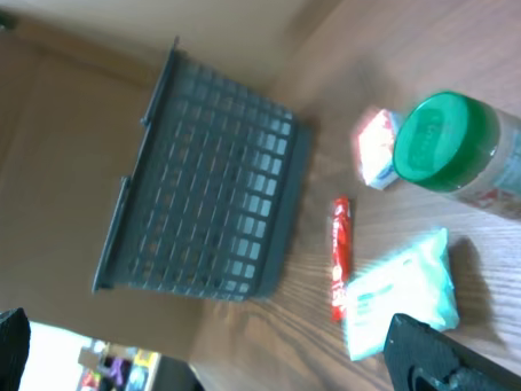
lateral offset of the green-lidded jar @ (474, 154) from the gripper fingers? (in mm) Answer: right 164
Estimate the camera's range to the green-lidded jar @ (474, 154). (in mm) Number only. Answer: 227
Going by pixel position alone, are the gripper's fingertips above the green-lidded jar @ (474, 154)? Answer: no
